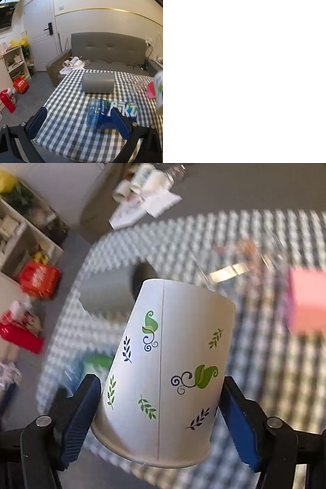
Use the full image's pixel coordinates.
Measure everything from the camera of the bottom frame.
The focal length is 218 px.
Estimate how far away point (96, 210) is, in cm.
83.8
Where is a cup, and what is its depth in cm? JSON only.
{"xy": [166, 374], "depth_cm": 8.9}
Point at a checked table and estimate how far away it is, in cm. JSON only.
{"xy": [317, 396], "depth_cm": 16.5}
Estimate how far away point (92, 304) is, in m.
0.296
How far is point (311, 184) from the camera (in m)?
0.475
